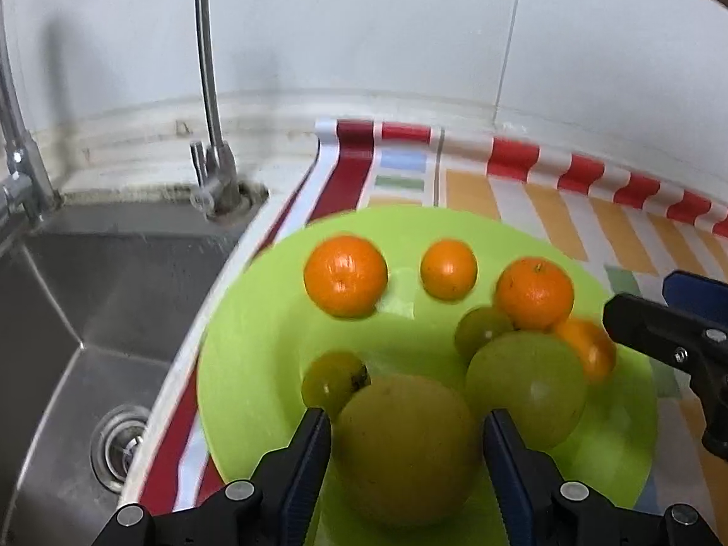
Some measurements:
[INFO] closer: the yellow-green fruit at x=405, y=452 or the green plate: The yellow-green fruit
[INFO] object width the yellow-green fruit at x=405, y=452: 4cm
